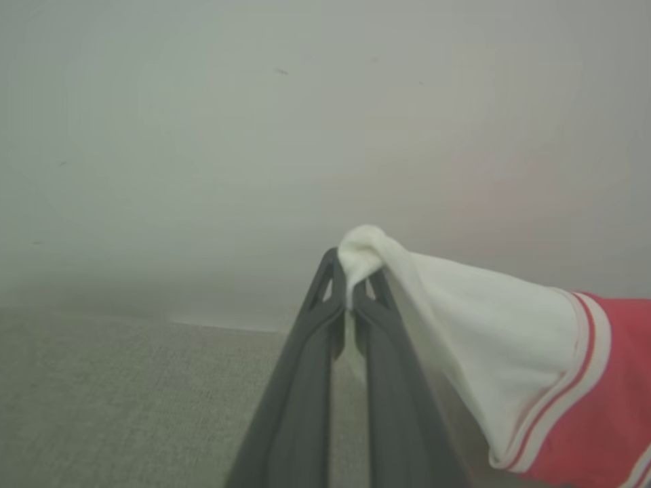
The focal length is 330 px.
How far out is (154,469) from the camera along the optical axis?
0.19m

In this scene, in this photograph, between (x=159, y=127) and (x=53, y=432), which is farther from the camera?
(x=159, y=127)

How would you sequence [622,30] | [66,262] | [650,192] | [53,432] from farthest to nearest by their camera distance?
[66,262] > [650,192] > [622,30] > [53,432]

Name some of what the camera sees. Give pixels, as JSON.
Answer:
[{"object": "garment", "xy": [649, 367]}]

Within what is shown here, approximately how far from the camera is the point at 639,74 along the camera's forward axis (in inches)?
10.15

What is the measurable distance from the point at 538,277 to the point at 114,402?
17.05 inches

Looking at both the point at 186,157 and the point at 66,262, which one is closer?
the point at 186,157

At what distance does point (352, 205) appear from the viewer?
358 millimetres

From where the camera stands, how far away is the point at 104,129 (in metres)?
0.34

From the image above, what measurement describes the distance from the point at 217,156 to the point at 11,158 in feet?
0.73

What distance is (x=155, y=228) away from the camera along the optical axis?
0.39 m

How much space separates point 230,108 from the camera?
316 millimetres

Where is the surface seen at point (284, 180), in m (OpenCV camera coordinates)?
(-0.042, -0.066, 0.350)

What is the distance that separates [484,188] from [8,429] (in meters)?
0.41

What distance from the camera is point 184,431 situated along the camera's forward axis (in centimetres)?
21.0

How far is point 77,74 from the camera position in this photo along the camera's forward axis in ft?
1.03

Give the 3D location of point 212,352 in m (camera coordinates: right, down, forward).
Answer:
(-0.085, 0.082, 0.264)

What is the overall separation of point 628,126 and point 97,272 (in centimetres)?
60.8
